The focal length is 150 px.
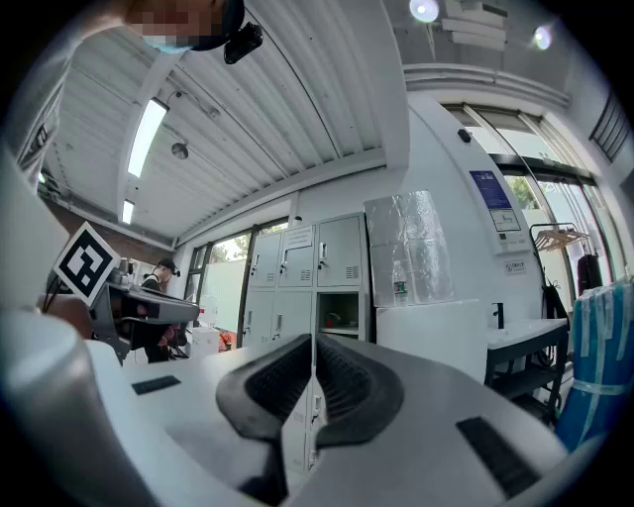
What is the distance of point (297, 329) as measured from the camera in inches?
32.26

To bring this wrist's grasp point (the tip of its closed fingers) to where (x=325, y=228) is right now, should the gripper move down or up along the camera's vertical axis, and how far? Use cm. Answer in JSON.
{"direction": "up", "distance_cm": 23.7}

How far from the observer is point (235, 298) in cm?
210.6

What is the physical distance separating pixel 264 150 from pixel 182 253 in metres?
3.181

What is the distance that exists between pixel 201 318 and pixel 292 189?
2.027m

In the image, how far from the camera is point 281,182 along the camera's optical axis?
1.850 metres

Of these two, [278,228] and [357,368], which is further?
[278,228]

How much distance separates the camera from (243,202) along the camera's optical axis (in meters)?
2.092

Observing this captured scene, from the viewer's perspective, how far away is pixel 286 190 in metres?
1.814

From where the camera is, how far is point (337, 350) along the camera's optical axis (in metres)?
0.082

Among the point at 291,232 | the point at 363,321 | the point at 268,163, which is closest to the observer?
the point at 363,321

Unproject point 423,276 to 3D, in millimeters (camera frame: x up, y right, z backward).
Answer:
(-105, 548, -678)

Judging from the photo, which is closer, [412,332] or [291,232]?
[412,332]

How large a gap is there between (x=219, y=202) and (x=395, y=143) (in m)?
2.602

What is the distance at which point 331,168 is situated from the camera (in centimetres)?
158.4

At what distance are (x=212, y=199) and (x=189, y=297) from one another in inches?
86.28

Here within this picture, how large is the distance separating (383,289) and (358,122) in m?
1.582

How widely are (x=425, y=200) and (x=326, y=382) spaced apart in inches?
41.86

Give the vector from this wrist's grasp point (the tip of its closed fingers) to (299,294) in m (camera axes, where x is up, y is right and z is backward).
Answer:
(-0.177, -0.101, -0.779)

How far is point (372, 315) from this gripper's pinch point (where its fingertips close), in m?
0.737

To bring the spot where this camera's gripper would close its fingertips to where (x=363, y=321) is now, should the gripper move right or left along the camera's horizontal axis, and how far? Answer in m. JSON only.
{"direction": "right", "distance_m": 0.225}

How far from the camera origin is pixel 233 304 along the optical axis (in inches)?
82.30

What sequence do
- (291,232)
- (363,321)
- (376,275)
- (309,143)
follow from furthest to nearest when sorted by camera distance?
(309,143) > (291,232) > (376,275) > (363,321)

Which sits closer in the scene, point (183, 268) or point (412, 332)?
point (412, 332)

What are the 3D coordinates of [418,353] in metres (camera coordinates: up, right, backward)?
(-0.404, 0.422, -0.492)

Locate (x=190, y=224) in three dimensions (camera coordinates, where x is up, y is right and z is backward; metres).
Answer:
(0.697, -2.732, -2.628)

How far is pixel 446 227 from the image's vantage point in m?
1.025
